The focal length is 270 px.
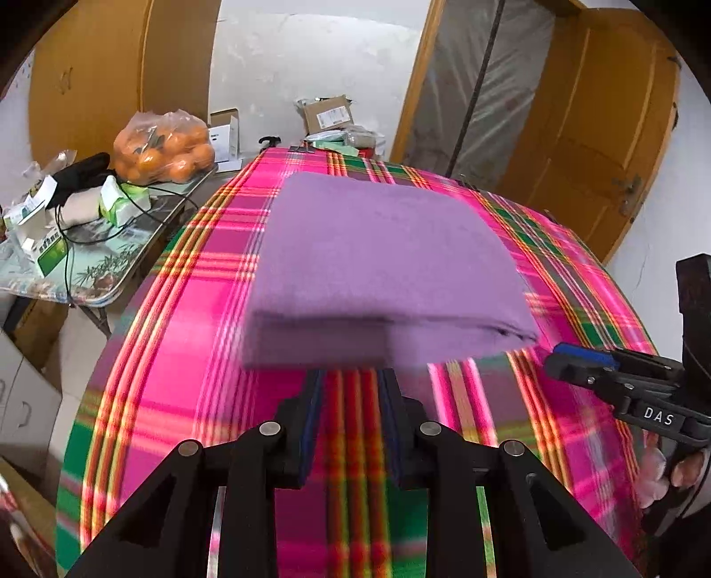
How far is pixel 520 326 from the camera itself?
0.580 ft

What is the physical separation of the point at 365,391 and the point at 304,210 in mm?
138

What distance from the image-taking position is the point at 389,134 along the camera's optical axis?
1131 mm

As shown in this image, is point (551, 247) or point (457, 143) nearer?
point (551, 247)

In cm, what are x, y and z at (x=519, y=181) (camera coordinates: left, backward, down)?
(-101.0, -131.6, -75.5)

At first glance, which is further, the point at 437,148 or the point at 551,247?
the point at 437,148

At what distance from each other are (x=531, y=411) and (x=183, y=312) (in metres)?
0.26

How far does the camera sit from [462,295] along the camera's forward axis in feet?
0.56

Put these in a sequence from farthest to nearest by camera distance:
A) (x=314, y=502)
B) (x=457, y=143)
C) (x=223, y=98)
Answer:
(x=457, y=143)
(x=223, y=98)
(x=314, y=502)

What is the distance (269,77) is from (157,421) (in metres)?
1.39

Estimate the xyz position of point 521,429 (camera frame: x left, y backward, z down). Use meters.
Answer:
(-0.117, -0.150, 0.086)

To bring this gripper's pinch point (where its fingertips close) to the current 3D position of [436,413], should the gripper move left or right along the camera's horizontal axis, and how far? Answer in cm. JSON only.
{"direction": "right", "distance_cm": 5.0}

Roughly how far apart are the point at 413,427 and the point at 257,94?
1.43 m

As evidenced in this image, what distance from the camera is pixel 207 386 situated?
136mm

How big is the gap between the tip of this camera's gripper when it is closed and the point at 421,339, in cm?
5.8

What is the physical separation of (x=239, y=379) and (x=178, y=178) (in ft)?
2.15

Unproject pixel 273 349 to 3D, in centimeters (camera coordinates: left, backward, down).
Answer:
(4.5, -15.0, 2.5)

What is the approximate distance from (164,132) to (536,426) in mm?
863

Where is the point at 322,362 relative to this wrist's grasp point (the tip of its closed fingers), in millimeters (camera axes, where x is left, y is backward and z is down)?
(17, -24, -2)

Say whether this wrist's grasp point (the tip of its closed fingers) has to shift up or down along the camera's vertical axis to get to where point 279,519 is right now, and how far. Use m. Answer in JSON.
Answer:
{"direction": "down", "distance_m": 0.067}

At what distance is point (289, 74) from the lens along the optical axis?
2.938 ft

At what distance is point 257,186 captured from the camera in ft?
1.02

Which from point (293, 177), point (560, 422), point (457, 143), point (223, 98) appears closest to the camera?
point (560, 422)

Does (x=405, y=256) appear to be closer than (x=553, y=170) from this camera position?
Yes

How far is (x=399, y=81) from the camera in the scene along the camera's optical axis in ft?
3.06

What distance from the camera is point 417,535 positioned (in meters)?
0.10

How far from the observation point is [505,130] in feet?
4.18
